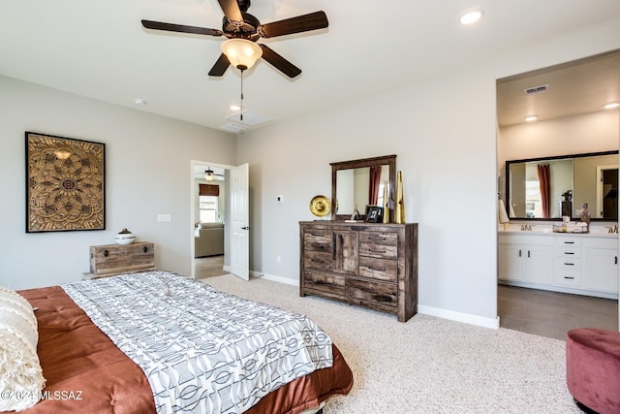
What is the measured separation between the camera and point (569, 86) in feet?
11.7

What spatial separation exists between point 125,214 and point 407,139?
13.5 ft

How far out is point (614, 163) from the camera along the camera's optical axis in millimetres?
4164

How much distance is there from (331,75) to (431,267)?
2533 millimetres

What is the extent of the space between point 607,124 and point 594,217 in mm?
1371

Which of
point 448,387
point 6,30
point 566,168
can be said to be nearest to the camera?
point 448,387

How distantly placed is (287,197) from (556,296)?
4233mm

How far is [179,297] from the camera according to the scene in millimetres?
1962

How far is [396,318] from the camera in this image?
3297 millimetres

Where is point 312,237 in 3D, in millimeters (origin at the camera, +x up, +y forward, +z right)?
(-416, 4016, 34)

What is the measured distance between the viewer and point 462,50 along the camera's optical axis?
282 centimetres

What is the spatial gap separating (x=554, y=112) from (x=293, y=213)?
4.34m

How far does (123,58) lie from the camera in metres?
2.96

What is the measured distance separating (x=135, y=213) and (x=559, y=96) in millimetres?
6185

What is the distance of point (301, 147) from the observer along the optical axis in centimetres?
477

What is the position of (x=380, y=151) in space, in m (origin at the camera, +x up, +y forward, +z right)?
(0.74, 3.89, 0.94)

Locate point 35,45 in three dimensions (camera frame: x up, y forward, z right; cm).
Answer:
(152, 273, -258)

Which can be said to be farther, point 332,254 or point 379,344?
point 332,254

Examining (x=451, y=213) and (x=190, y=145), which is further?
(x=190, y=145)

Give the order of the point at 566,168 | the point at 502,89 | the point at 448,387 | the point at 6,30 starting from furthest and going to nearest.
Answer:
the point at 566,168 → the point at 502,89 → the point at 6,30 → the point at 448,387

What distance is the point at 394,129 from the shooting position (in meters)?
3.75

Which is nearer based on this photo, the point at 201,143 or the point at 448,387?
the point at 448,387

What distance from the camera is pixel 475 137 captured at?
3.14 meters
